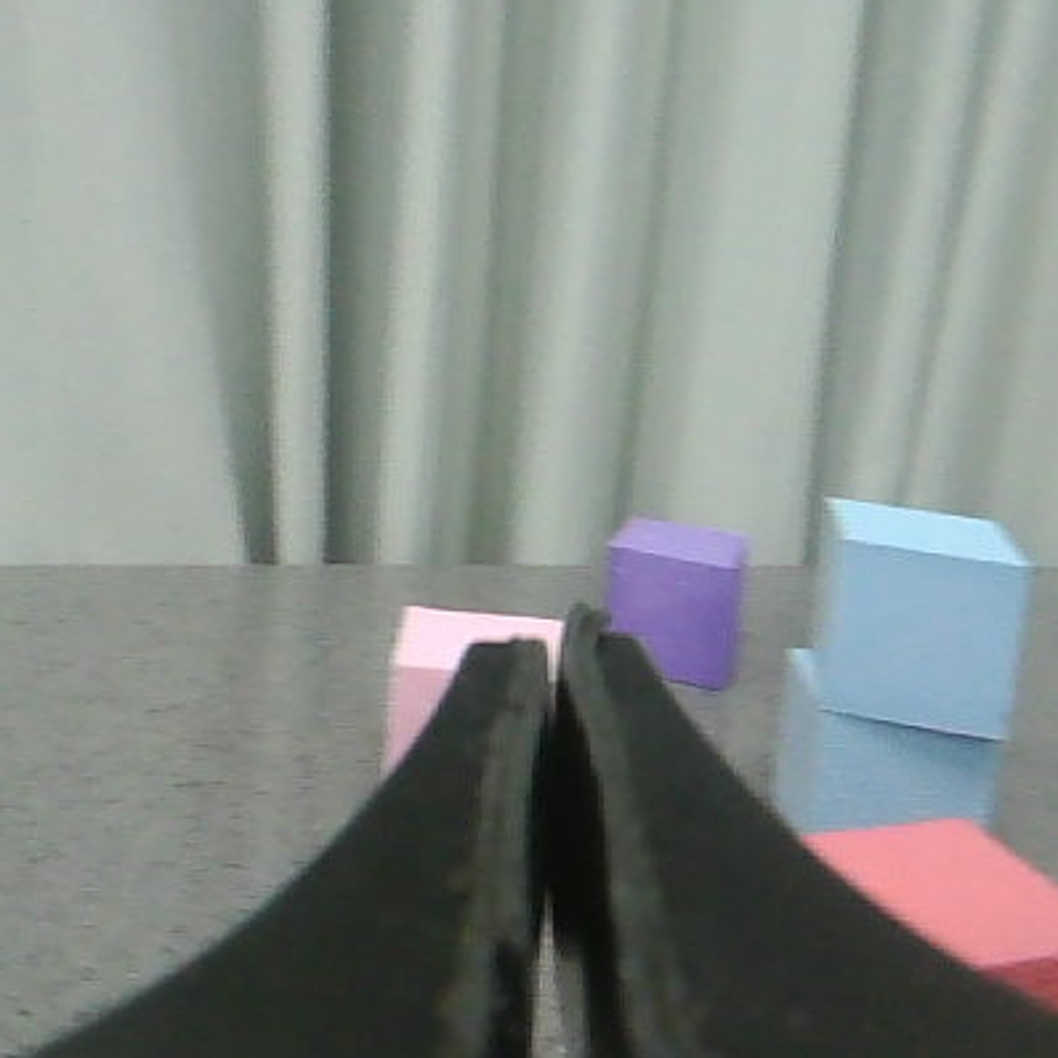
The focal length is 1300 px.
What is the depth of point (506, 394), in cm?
78.5
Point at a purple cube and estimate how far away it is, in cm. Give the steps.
Position in the image: (673, 572)
Edges: (606, 597), (741, 608)
Span in pixels = √((741 − 606)² + (608 − 597)²) = 135 px
Real span ≈ 6.4 cm
Distance from the camera = focal length × real span ÷ span in pixels = 1300 × 6.4 ÷ 135 = 61.6 cm
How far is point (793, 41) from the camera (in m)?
0.764
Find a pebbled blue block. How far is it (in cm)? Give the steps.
Position in the image: (923, 591)
Edges: (905, 724), (933, 513)
Span in pixels = √((933 − 905)² + (724 − 513)²) = 213 px
Real span ≈ 7.6 cm
Distance from the camera = focal length × real span ÷ span in pixels = 1300 × 7.6 ÷ 213 = 46.4 cm
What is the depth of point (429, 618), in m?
0.489
